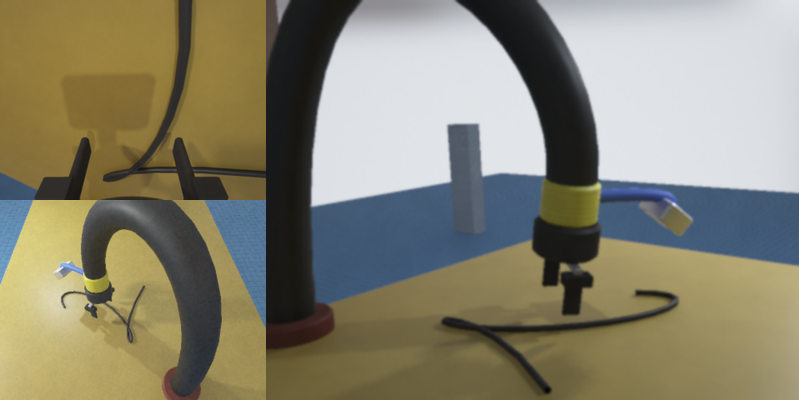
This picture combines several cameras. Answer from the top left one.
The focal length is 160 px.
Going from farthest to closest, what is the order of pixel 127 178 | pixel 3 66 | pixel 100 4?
1. pixel 127 178
2. pixel 3 66
3. pixel 100 4

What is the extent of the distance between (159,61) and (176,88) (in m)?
0.02

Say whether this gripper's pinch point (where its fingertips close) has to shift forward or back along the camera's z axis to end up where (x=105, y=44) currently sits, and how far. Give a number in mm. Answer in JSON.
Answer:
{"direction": "back", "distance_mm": 26}

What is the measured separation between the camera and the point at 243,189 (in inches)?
8.16

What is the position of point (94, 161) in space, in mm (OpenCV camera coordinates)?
(-50, 78, 206)

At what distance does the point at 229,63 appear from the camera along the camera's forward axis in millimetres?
103

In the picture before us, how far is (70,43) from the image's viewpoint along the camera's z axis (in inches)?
4.20

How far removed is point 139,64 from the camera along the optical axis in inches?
4.36

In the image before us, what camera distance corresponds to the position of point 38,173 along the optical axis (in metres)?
0.25

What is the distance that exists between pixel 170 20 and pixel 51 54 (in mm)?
83

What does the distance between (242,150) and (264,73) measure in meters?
0.09

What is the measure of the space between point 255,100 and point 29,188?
283.4 cm

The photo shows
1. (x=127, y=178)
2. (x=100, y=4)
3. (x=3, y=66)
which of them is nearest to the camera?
(x=100, y=4)

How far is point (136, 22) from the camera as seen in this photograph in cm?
9.4

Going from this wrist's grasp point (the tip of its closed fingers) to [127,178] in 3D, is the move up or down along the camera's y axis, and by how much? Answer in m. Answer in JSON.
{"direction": "down", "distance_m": 0.075}

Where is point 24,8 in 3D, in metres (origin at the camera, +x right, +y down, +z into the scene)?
(-0.065, -0.054, 0.096)

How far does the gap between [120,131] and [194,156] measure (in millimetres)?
84

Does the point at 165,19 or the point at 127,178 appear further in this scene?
the point at 127,178

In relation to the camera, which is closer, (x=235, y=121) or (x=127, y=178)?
(x=235, y=121)

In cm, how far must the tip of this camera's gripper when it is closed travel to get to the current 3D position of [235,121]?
8.8

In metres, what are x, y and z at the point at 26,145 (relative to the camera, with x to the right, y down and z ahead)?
(-0.134, 0.058, 0.202)

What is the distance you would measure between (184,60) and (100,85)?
2.55 inches

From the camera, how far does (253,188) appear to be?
202mm

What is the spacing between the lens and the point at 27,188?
2188 millimetres

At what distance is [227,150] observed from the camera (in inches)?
6.28

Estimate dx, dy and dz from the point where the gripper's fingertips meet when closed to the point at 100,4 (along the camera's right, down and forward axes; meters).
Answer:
(-0.017, -0.089, -0.041)

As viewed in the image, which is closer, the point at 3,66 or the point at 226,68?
the point at 226,68
